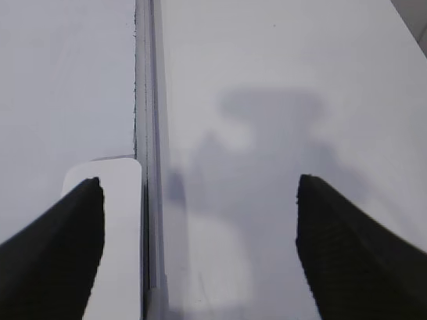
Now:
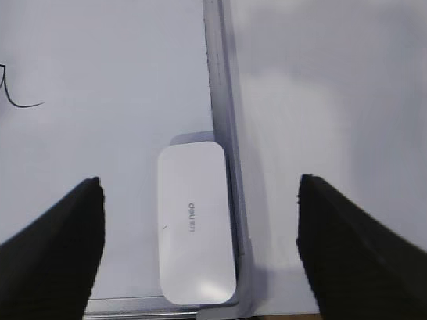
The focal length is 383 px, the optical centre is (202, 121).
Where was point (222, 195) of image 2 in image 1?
[134, 209]
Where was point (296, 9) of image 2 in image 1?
[225, 53]
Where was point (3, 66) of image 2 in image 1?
out of view
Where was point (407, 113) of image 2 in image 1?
[330, 143]
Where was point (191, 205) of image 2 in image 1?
hidden
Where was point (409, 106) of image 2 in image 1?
[331, 137]
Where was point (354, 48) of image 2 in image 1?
[278, 86]
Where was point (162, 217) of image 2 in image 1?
hidden
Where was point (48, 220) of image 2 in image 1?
on the gripper
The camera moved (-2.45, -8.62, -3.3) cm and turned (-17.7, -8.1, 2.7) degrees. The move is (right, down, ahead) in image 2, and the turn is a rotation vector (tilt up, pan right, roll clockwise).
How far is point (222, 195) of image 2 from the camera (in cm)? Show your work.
In image 1: (134, 209)
Lens distortion: small
Corrected for the turn = (134, 209) rotated by (17.7, 8.1, -2.7) degrees = (191, 90)
Disparity in y = 90 - 195 = -105 px
Pixels from centre = 90 - 121 = -31 px
Depth = (focal length * move down - pixels from centre * move ahead) / disparity = (383 * (-8.62) - (-31) * (-3.3)) / (-105) = (-3301.46 - 102.3) / (-105) = -3403.76 / (-105) = 32.4 cm
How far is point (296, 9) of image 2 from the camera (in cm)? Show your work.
In image 1: (225, 53)
Lens distortion: small
Corrected for the turn = (225, 53) rotated by (17.7, 8.1, -2.7) degrees = (280, -86)
Disparity in y = -86 - 9 = -95 px
Pixels from centre = -86 - 121 = -207 px
Depth = (focal length * move down - pixels from centre * move ahead) / disparity = (383 * (-8.62) - (-207) * (-3.3)) / (-95) = (-3301.46 - 683.1) / (-95) = -3984.56 / (-95) = 41.9 cm
